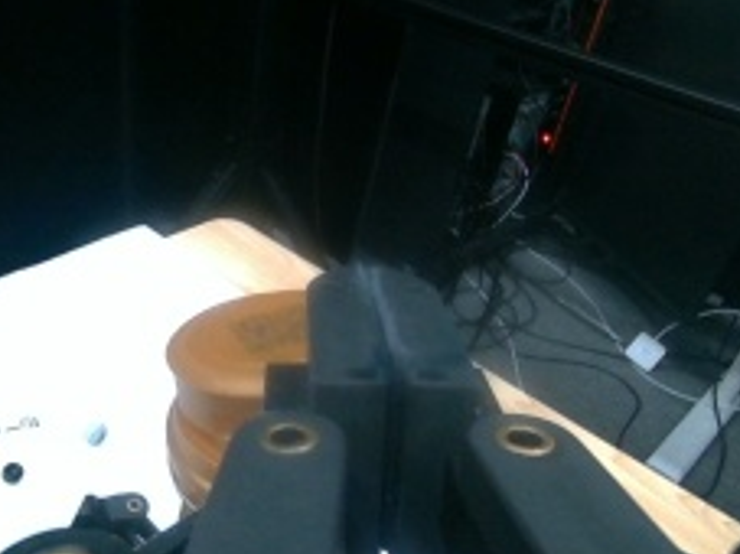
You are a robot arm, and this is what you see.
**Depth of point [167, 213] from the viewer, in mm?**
From the viewpoint of this photo, point [167, 213] is 1430mm away.

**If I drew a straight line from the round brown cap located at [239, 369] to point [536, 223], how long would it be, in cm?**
Between the round brown cap located at [239, 369] and point [536, 223], the distance is 203.5cm.

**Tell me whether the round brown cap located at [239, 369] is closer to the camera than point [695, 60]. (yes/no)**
yes

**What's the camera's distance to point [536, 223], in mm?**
Seen from the camera, point [536, 223] lies at a depth of 2077mm.

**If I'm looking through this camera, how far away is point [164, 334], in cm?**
From the viewpoint of this photo, point [164, 334] is 48.9cm away.

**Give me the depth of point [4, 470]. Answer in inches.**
The estimated depth of point [4, 470] from the camera is 5.6in.

